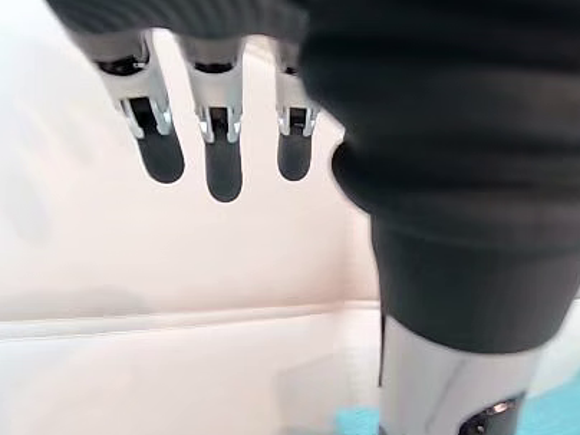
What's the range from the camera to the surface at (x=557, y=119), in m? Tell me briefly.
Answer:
Estimated at 0.048 meters.
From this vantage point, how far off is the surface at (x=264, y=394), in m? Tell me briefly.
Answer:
Estimated at 0.276 meters.
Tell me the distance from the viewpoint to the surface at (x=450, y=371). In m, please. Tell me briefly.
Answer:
Looks like 0.061 meters.
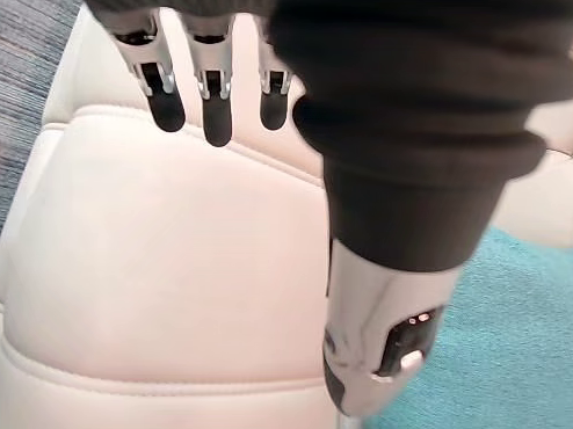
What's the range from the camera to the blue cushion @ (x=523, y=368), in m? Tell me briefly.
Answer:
Estimated at 0.320 meters.
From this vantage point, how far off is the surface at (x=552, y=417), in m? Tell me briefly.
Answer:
Estimated at 0.320 meters.
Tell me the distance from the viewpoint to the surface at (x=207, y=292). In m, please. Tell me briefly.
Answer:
Looks like 0.266 meters.
